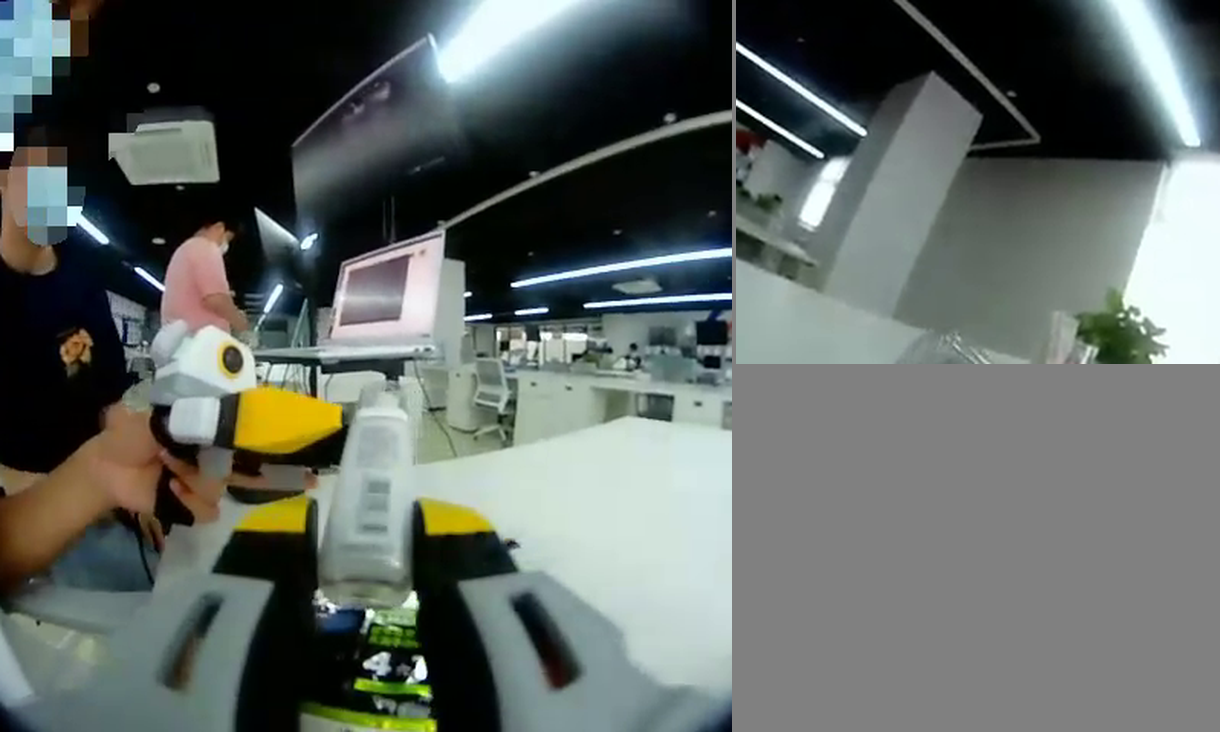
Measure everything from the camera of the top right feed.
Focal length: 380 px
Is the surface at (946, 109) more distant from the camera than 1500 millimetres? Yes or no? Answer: Yes.
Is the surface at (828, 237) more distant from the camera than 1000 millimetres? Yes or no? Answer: Yes.
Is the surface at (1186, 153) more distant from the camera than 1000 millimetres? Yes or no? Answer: Yes.
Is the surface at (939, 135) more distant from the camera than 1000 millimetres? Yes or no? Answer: Yes.
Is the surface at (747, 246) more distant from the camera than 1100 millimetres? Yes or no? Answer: Yes.
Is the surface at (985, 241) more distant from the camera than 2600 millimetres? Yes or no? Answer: Yes.
